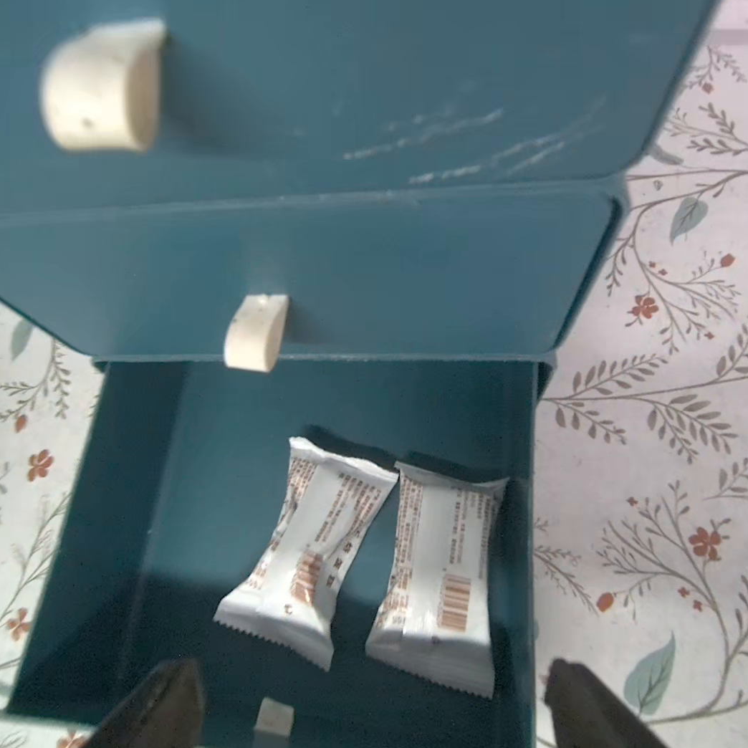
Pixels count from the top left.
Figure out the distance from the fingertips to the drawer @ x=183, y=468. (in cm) 19.5 cm
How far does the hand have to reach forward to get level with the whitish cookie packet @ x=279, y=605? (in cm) 10.2 cm
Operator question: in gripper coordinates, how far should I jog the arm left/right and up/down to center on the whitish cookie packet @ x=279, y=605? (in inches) Left by 1.8 in / down by 3.4 in
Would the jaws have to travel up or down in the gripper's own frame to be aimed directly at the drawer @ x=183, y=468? Down
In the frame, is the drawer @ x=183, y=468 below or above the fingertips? Above
